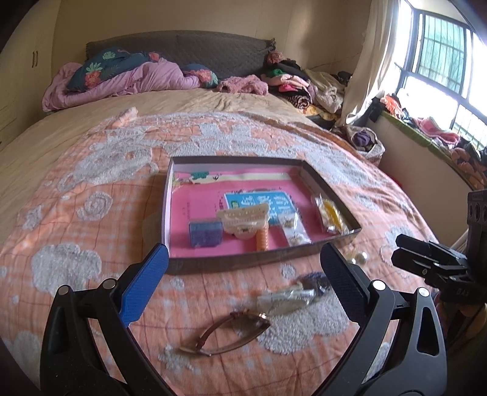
1. Measure the width of the small blue box from the image. Answer in a sentence.
The small blue box has a width of 4.3 cm.
